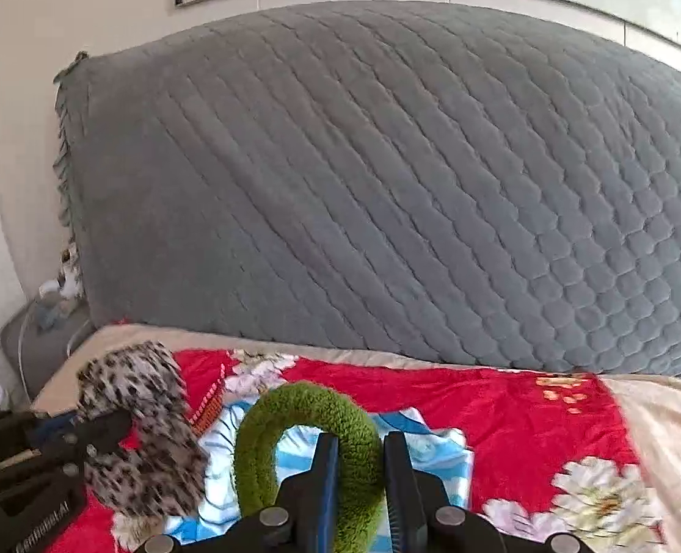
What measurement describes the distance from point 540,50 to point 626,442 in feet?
1.926

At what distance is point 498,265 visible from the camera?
54.9 centimetres

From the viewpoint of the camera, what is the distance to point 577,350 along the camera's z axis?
1.822ft

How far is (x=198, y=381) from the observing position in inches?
20.91

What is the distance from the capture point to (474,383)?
1.643 feet

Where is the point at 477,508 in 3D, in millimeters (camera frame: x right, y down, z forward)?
(150, 249, 334)

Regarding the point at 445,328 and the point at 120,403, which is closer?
the point at 120,403

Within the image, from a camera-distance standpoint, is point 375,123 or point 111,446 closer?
point 111,446

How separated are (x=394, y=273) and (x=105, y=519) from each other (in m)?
0.544

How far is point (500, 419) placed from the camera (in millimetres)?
436

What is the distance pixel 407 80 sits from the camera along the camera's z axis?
496 millimetres

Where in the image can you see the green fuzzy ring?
(270,445)

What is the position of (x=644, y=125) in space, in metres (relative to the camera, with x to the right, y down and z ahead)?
(0.478, -0.280, 0.426)

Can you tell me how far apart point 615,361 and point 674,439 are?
19.5 centimetres

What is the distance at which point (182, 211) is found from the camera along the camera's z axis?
0.619m

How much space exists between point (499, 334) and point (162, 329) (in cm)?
62.9

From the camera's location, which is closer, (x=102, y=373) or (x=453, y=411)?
(x=102, y=373)

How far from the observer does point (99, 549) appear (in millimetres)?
285

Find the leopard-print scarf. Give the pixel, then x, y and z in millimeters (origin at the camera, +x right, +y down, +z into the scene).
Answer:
(142,433), at (-104, 76, 162)
